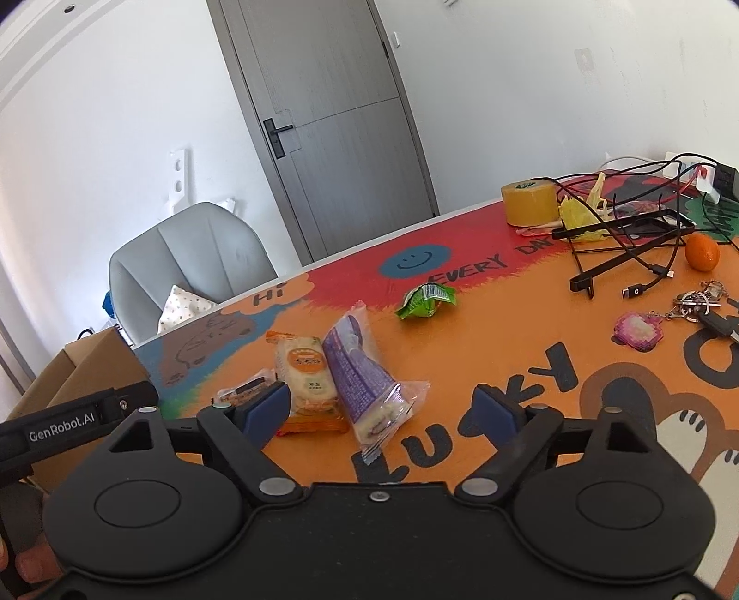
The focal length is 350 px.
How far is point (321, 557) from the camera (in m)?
0.04
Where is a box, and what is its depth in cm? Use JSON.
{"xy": [96, 363], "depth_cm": 25.1}
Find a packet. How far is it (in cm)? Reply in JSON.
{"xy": [378, 403], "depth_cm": 20.6}
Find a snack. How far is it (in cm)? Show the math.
Pixel: (421, 301)
Opposite edges: (403, 302), (455, 298)
Size in the image = √((455 − 403)² + (302 − 298)²) = 52 px
Physical size ≈ 4.8 cm
Distance = focal length × physical size ÷ size in the image = 350 × 4.8 ÷ 52 = 32.3 cm
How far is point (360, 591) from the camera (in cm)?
3.4
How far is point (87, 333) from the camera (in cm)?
169.0
